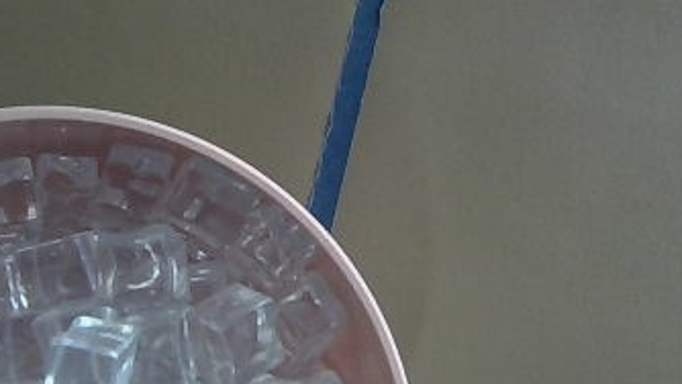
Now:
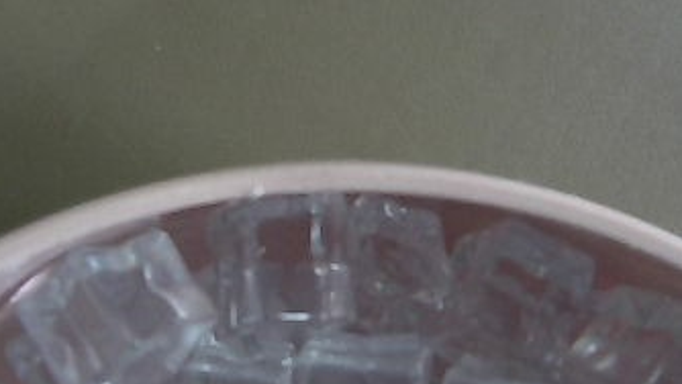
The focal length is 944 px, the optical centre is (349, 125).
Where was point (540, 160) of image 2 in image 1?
[194, 119]
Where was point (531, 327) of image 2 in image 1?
[145, 202]
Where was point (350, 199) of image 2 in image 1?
[31, 160]
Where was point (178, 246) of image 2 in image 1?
out of view
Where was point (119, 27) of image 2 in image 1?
out of view
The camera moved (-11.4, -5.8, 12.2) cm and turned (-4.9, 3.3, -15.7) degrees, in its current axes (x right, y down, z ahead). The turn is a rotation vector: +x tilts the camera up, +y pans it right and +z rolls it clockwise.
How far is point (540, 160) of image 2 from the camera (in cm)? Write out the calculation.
Same point in image 1: (194, 119)
Lens distortion: small
Corrected for the turn = (194, 119) rotated by (4.9, -3.3, 15.7) degrees = (156, -12)
Parallax in x = 156 - 540 = -384 px
Pixels from centre = 156 - 349 = -193 px
Depth = (focal length * move right - pixels from centre * move ahead) / parallax = (944 * (-11.4) - (-193) * 12.2) / (-384) = (-10761.6 - (-2354.6)) / (-384) = -8407 / (-384) = 21.9 cm
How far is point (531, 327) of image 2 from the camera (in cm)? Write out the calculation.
Same point in image 1: (145, 202)
Lens distortion: small
Corrected for the turn = (145, 202) rotated by (4.9, -3.3, 15.7) degrees = (86, 56)
Parallax in x = 86 - 531 = -445 px
Pixels from centre = 86 - 349 = -263 px
Depth = (focal length * move right - pixels from centre * move ahead) / parallax = (944 * (-11.4) - (-263) * 12.2) / (-445) = (-10761.6 - (-3208.6)) / (-445) = -7553 / (-445) = 17.0 cm
